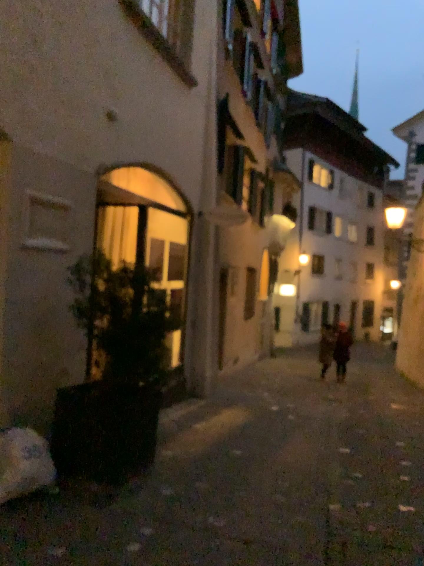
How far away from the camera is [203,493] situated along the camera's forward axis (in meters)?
3.36

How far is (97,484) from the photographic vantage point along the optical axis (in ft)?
10.8

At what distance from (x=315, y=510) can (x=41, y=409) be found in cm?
213

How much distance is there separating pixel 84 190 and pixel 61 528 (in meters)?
2.48

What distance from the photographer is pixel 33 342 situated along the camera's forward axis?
3.44m

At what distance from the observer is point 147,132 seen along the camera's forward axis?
4840 mm

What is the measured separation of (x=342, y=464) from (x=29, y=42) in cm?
420

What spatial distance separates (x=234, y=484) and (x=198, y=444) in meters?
0.89

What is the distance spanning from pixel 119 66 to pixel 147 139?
753mm

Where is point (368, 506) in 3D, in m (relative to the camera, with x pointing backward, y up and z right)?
(-3.42, -1.64, 1.13)

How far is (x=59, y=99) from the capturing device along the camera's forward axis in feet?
11.5

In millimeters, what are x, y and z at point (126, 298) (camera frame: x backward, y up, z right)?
(-3553, -161, -634)

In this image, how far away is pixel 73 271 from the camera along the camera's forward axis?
375cm

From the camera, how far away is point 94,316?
11.8 ft

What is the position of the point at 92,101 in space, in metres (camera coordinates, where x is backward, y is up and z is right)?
(-3.97, 1.45, -0.98)

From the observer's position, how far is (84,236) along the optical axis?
157 inches

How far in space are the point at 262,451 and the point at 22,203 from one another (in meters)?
3.03

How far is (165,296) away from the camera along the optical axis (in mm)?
3891
